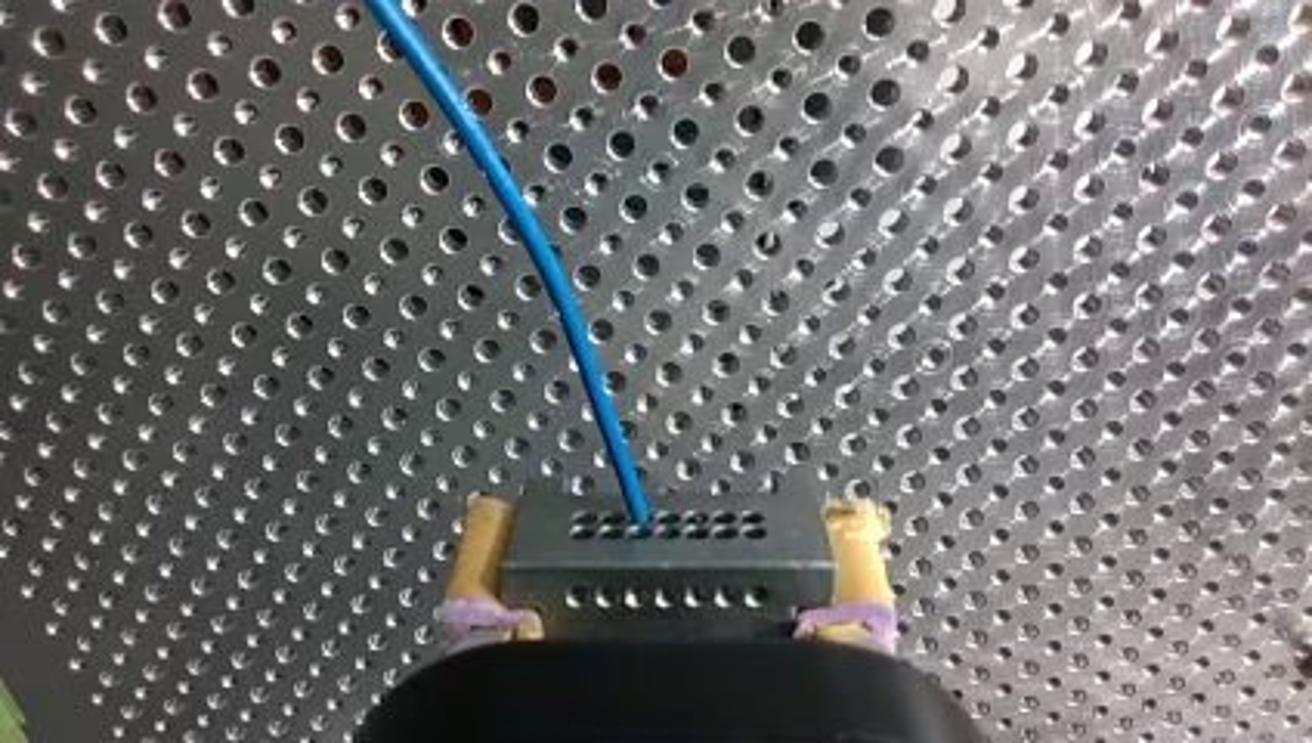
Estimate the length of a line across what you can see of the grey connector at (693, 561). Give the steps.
Physical span: about 4.0 cm
Endpoints: (502, 561), (833, 561)
Span in pixels = 833 - 502 = 331 px
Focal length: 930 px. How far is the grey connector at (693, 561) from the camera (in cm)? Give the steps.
Depth = focal length * physical span / span in pixels = 930 * 4.0 / 331 = 11.2 cm
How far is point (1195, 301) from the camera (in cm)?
30.9
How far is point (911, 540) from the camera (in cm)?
35.6
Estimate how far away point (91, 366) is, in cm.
33.1
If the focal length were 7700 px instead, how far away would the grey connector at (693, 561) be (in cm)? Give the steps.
Depth = focal length * physical span / span in pixels = 7700 * 4.0 / 331 = 93.1 cm
